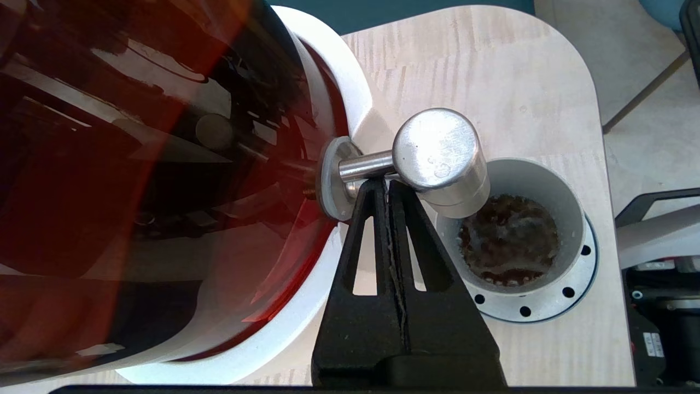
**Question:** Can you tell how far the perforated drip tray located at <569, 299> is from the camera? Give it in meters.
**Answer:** It's 0.263 m away.

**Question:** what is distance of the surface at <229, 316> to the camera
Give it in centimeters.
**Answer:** It's roughly 13.5 cm from the lens.

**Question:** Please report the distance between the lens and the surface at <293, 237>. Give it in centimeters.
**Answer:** Maybe 13.5 cm.

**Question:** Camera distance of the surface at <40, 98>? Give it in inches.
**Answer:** Its depth is about 2.8 in.

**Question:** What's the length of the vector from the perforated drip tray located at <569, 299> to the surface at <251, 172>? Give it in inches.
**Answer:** Estimated: 10.1 in.

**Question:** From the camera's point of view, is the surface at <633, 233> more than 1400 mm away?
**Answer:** no

